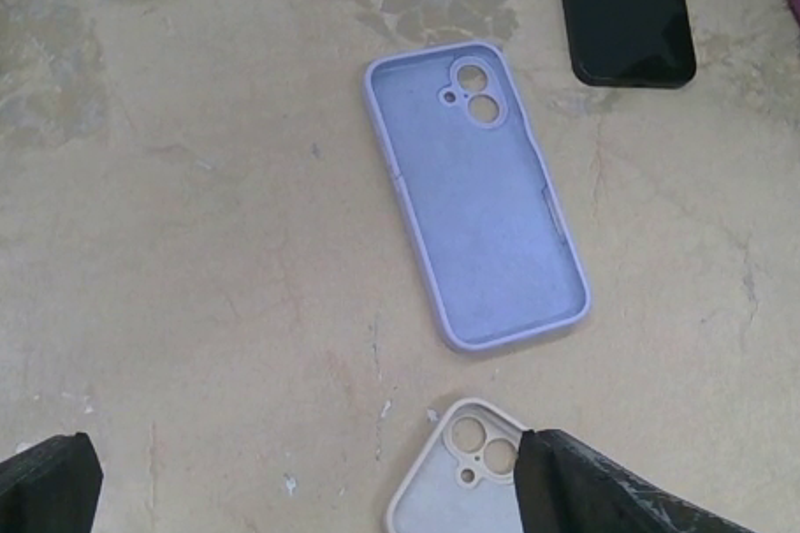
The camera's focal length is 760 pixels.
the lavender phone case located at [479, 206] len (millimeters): 152
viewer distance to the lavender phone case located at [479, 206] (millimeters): 369
